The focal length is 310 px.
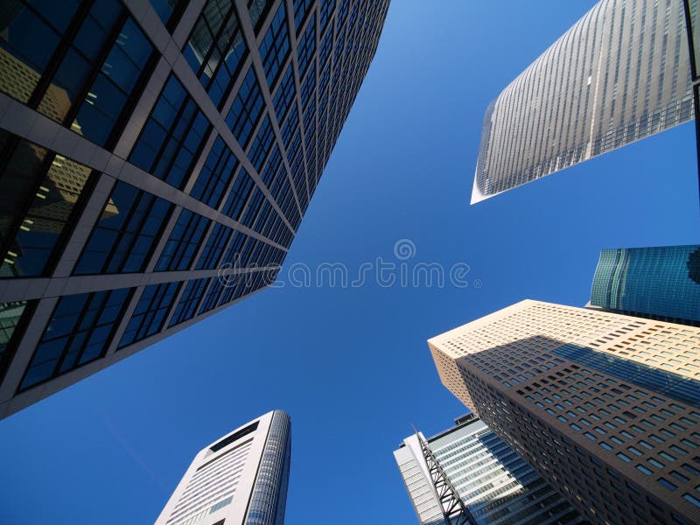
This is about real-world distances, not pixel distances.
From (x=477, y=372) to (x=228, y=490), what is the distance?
219 feet

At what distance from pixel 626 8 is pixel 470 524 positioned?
13221 centimetres

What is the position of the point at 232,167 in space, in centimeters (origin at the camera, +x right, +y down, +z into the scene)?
(-1012, -817, 2661)

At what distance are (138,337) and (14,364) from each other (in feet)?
38.2

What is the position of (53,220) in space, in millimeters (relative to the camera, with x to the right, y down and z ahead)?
(-12493, -1790, 13047)

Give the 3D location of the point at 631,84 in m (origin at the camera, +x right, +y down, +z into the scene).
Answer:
(68.43, -43.32, 75.25)

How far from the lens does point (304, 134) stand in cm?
4366

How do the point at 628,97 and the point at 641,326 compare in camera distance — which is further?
the point at 628,97

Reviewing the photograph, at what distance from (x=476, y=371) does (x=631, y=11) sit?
96016 millimetres

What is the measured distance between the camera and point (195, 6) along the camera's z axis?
560 inches

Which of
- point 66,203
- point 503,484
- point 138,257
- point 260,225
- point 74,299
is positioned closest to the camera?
point 66,203

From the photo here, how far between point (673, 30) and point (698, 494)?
86648 millimetres

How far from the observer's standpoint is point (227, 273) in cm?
3922

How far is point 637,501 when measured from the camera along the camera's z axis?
3356 cm

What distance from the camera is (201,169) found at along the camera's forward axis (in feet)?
71.6

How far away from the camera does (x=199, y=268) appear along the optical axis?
3028 cm

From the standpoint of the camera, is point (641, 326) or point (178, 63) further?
point (641, 326)

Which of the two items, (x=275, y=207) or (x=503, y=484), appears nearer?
(x=275, y=207)

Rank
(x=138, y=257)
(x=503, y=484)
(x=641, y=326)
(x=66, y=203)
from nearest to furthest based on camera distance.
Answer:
(x=66, y=203), (x=138, y=257), (x=641, y=326), (x=503, y=484)

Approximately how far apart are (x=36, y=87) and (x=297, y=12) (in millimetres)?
22806

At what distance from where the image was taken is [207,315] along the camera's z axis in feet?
128

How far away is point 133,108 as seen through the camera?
45.2ft

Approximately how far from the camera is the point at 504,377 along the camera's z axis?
61062 mm
